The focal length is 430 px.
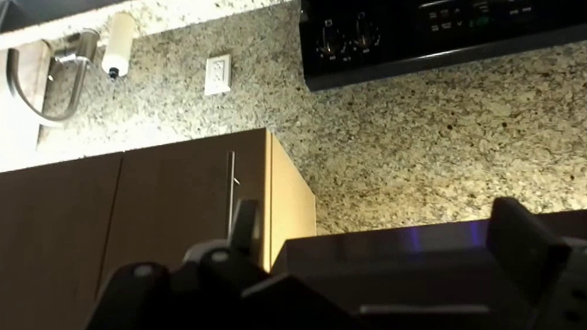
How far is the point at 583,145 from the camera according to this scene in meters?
0.789

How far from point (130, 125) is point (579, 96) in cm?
103.0

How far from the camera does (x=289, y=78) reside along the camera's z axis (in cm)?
104.4

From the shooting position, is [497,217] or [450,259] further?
[450,259]

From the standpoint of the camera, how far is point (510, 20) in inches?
33.64

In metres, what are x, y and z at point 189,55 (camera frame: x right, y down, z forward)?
(-0.283, -0.297, 1.175)

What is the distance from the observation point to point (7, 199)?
73.2cm

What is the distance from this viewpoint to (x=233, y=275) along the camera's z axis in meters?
0.106

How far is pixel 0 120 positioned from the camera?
123.8cm

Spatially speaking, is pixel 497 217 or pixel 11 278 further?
pixel 11 278

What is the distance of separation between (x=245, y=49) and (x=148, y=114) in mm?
306

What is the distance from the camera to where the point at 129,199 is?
65.6 centimetres

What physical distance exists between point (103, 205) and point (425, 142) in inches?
24.17

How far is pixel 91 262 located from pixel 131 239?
6.9 centimetres

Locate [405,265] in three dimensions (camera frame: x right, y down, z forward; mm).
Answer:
(99, 89, 377)

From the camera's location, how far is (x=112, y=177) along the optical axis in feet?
2.245

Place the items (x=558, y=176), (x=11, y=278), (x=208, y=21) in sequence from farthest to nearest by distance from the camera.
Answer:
(x=208, y=21), (x=558, y=176), (x=11, y=278)

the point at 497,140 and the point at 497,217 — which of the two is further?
the point at 497,140

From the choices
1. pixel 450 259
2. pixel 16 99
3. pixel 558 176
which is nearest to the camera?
pixel 450 259

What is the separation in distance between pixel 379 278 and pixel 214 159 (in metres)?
0.340

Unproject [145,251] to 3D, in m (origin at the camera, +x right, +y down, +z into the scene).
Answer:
(-0.210, 0.123, 0.609)

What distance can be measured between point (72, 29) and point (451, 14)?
1054 mm

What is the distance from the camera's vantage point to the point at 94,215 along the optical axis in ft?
2.174
